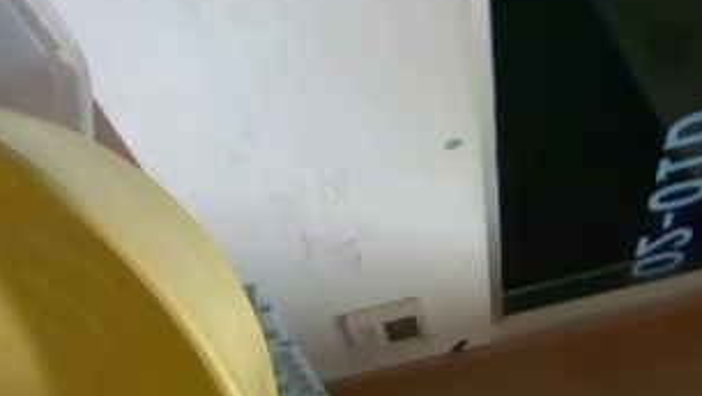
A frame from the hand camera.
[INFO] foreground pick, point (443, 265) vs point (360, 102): point (360, 102)
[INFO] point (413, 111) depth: 810 mm
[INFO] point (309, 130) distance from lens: 799 mm
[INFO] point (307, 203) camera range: 899 mm
